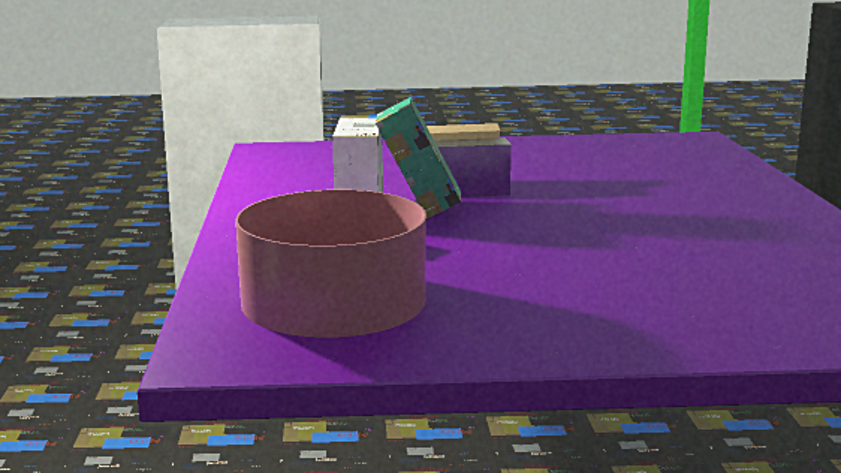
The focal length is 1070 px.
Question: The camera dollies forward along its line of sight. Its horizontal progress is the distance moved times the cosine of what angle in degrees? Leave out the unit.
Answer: 18

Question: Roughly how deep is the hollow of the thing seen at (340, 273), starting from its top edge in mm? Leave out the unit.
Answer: 82

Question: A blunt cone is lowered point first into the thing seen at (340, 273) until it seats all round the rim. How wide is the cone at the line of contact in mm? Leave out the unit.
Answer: 174

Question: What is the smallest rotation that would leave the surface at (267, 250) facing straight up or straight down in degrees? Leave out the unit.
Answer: 90

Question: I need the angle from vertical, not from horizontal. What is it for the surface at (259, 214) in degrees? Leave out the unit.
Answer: 0

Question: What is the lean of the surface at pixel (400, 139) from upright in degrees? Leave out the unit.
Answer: 0

